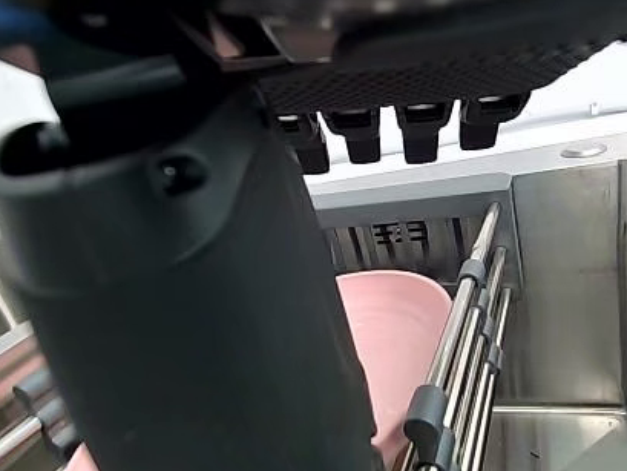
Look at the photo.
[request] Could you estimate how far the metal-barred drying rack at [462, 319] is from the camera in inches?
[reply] 8 inches
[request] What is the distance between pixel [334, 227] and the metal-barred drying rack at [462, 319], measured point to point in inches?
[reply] 6 inches
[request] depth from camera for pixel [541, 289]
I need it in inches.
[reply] 12 inches
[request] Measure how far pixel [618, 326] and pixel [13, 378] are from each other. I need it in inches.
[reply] 14 inches
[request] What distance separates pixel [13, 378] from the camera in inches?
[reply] 11 inches
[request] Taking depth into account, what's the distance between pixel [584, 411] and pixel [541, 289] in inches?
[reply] 4 inches
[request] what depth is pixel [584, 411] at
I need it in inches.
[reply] 13 inches
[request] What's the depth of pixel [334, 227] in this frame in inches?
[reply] 14 inches
